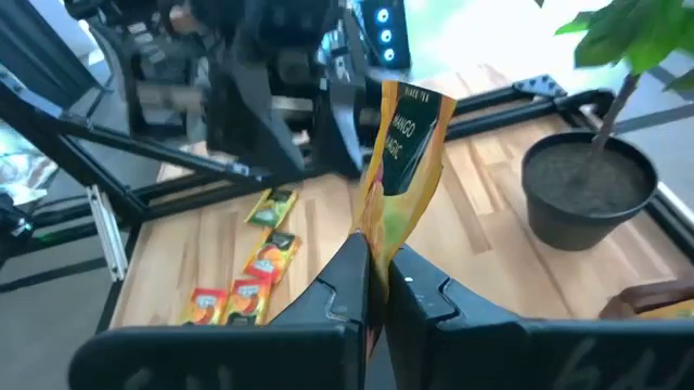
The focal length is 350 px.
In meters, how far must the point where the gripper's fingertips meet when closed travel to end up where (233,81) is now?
0.136

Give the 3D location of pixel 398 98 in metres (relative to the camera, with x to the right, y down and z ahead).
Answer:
(0.015, -0.027, 0.099)

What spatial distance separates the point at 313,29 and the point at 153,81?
0.102m

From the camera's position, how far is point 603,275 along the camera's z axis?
38.7 cm

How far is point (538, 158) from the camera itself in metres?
0.404

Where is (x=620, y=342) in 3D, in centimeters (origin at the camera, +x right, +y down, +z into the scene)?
(2.7, 1.5, 3.5)

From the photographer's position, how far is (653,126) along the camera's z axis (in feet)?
4.832

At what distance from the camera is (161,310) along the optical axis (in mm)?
498

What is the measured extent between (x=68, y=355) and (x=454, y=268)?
0.539 m

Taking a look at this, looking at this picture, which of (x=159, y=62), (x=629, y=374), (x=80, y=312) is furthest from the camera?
(x=80, y=312)

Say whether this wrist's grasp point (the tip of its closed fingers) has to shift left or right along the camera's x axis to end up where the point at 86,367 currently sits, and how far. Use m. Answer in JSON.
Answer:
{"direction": "left", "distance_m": 0.036}

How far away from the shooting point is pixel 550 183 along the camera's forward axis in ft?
1.249

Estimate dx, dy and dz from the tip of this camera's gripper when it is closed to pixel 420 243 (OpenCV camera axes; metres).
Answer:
(0.091, 0.046, 0.359)

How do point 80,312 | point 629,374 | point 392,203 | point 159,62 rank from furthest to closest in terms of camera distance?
point 80,312 → point 159,62 → point 392,203 → point 629,374

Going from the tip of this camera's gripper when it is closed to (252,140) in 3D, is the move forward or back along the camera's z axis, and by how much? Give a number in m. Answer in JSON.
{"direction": "forward", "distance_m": 0.092}

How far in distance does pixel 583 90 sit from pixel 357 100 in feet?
1.678

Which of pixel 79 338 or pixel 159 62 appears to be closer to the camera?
pixel 159 62

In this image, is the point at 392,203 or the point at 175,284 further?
the point at 175,284

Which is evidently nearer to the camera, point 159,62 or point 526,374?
point 526,374

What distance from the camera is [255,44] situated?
22.0 centimetres

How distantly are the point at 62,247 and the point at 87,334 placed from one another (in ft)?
0.732

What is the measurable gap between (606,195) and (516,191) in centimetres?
13.0

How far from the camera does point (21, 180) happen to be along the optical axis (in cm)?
234.0

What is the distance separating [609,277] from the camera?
38.4 cm

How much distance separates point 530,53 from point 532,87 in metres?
0.135

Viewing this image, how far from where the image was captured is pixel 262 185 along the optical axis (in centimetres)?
59.7

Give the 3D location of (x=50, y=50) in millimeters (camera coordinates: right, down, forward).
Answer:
(-2355, -1162, 2821)
